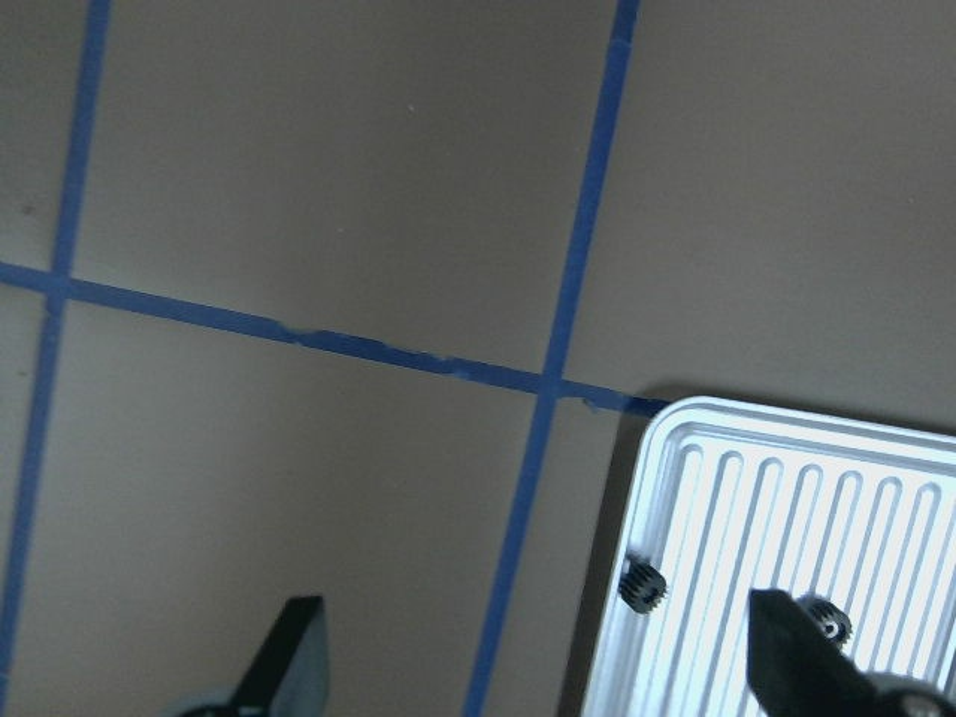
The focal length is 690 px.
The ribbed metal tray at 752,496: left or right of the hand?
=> right
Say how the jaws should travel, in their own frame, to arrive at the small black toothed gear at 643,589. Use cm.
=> right: 6.5cm, down: 7.2cm, forward: 16.6cm
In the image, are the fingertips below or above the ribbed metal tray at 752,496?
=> below
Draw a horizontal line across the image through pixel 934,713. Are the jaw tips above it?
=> yes
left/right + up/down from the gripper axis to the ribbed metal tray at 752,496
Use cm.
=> right: 12.2cm, down: 3.1cm
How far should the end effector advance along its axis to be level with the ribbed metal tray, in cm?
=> approximately 18.3cm
